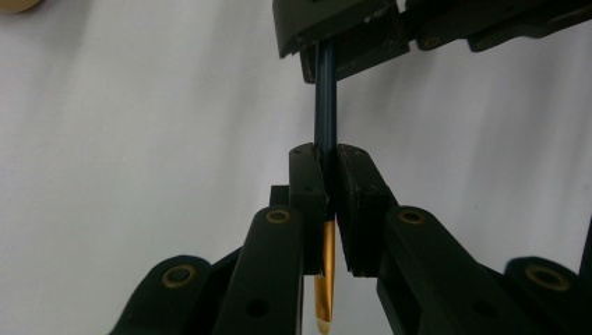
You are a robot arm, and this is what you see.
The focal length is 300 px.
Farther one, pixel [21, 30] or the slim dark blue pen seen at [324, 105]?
Pixel [21, 30].

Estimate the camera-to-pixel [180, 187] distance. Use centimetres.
Roughly 16.1 centimeters.

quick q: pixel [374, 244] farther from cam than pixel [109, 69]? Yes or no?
No.

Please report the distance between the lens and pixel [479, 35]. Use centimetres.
Roughly 10.9 centimeters.

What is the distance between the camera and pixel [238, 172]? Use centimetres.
Roughly 16.2 centimeters.

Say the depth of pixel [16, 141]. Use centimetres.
Roughly 15.6 centimeters.

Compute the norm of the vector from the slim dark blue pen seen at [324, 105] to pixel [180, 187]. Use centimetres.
Roughly 10.3 centimeters.

